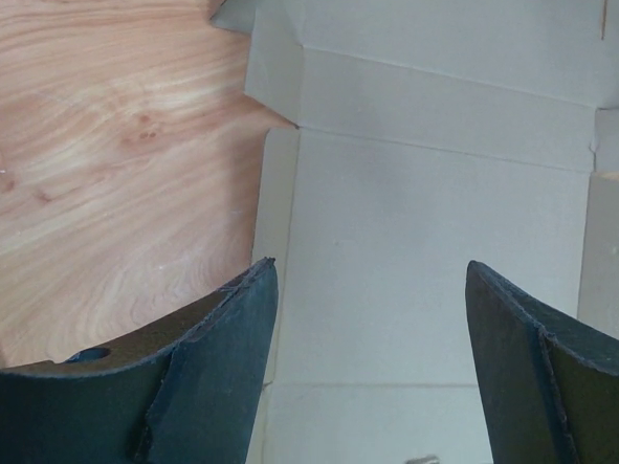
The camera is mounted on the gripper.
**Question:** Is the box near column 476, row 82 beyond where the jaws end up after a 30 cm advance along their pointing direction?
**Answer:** No.

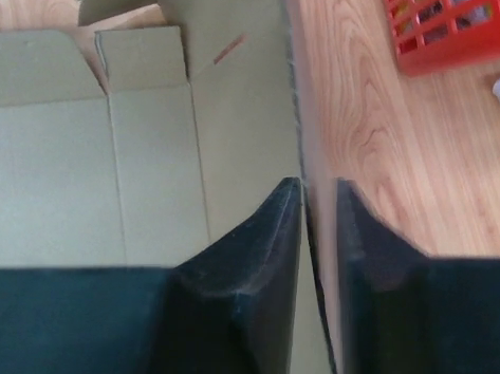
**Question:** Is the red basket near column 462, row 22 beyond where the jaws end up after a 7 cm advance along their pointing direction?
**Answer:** Yes.

